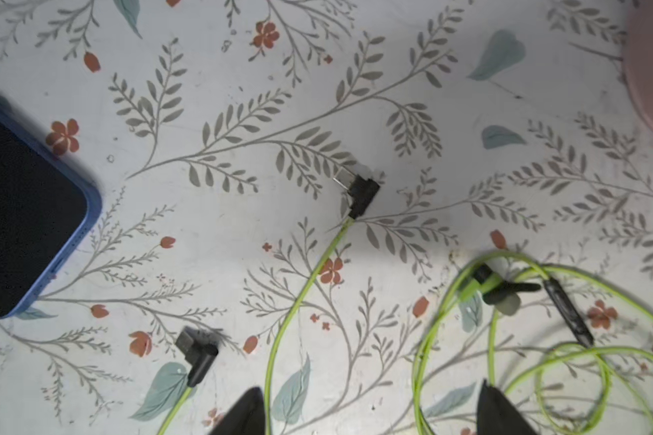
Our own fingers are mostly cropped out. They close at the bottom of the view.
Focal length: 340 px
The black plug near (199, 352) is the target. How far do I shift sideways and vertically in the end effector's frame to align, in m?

0.083 left and 0.034 down

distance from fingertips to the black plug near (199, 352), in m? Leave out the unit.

0.102

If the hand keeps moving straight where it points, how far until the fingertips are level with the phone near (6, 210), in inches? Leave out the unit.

3.0

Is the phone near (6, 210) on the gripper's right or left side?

left

